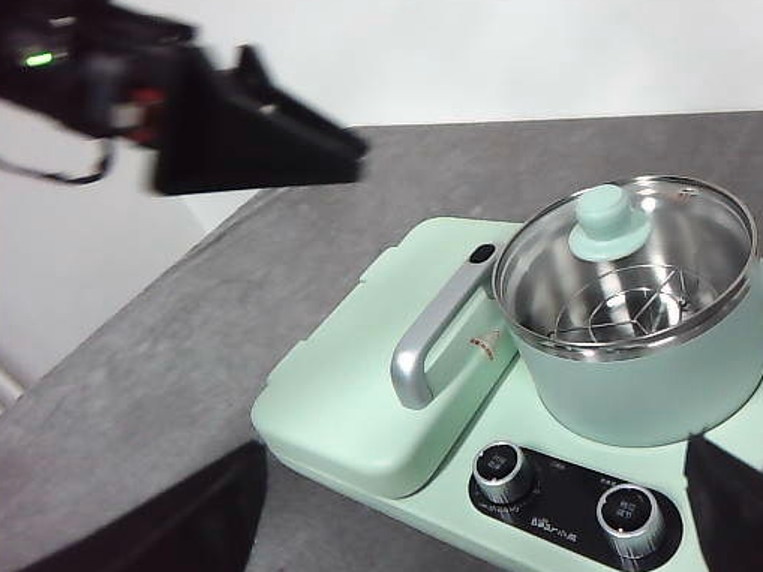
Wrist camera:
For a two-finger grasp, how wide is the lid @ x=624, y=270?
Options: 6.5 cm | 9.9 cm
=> 9.9 cm
